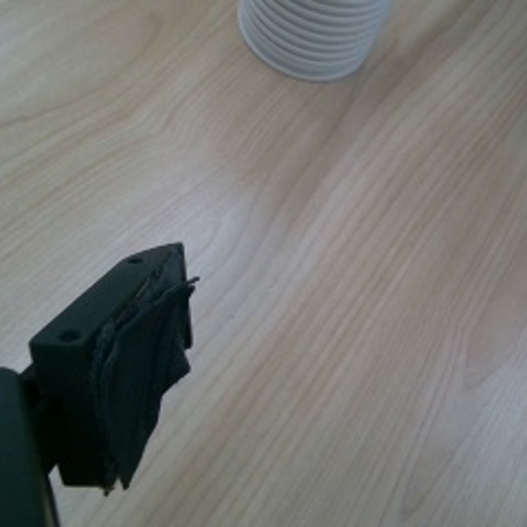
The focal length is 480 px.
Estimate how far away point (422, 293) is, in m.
0.22
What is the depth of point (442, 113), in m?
0.26
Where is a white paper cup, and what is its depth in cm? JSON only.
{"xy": [310, 38], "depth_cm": 22.2}
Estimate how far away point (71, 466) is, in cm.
6.0
